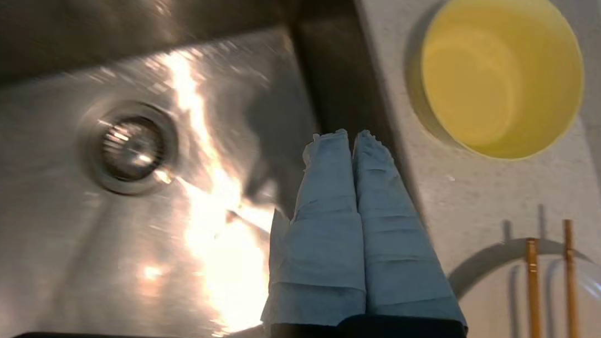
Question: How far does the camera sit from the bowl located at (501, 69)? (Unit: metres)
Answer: The camera is 0.293m from the bowl located at (501, 69).

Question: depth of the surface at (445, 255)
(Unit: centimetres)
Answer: Roughly 27.5cm from the viewpoint.

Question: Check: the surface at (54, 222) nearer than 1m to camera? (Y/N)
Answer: Y

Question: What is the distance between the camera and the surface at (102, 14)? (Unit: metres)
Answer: It's 0.346m away.

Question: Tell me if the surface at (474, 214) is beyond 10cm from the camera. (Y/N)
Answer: Y

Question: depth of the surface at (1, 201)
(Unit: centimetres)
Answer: Depth: 44.0cm.

